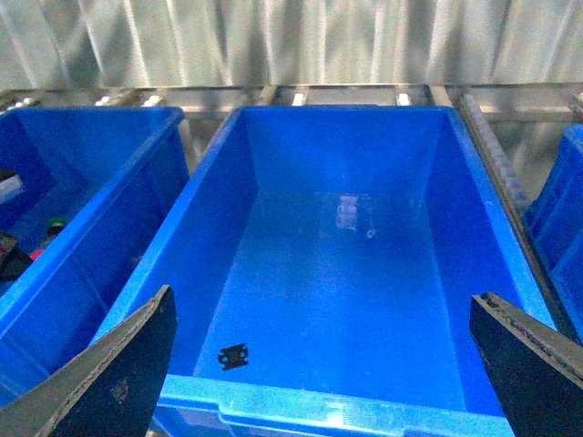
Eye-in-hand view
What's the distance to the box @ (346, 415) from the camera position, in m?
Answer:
0.225 metres
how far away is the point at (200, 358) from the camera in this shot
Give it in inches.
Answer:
17.8 inches
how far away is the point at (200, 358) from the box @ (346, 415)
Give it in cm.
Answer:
27.5 centimetres
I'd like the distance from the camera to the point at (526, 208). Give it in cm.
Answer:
57.1 centimetres
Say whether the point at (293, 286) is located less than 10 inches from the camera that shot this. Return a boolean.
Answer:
false
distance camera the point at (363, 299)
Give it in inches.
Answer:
20.3 inches
